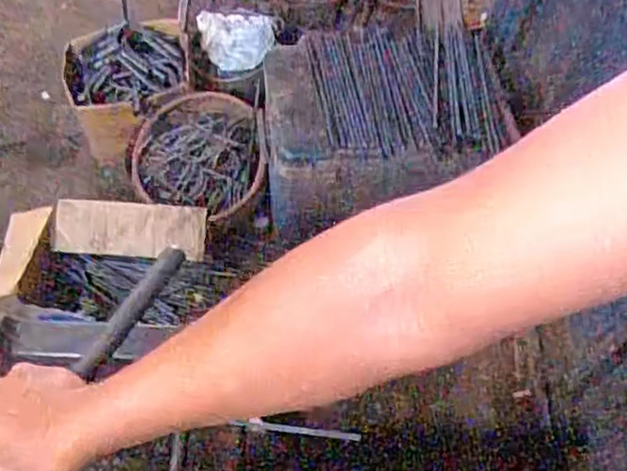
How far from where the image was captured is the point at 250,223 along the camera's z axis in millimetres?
1553

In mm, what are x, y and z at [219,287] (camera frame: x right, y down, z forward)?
(-218, 120, 1546)

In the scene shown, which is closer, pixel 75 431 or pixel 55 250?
pixel 75 431

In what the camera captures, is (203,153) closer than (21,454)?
No

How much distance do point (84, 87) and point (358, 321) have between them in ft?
4.722

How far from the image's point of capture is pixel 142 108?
5.238 feet

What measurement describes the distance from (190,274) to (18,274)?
36.9 centimetres

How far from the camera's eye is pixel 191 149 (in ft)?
5.001

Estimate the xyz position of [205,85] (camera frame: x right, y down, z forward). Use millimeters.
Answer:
(-274, -380, 1686)

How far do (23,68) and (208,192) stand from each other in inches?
40.41

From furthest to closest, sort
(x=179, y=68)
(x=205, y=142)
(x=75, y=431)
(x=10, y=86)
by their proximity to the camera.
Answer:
(x=10, y=86)
(x=179, y=68)
(x=205, y=142)
(x=75, y=431)

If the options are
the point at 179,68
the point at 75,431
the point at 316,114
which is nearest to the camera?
the point at 75,431

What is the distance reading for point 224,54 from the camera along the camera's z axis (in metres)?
1.754

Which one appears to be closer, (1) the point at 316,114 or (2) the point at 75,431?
(2) the point at 75,431

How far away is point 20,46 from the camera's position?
84.23 inches

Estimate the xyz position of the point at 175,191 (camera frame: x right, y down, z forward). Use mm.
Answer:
(-322, -103, 1551)

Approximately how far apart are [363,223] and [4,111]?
76.15 inches

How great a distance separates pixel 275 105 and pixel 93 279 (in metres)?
0.565

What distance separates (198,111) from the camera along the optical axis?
160.0cm

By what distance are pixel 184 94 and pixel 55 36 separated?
77.1cm

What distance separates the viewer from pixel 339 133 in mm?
1335

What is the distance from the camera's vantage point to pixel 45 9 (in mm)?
2145

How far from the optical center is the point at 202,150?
1509 millimetres
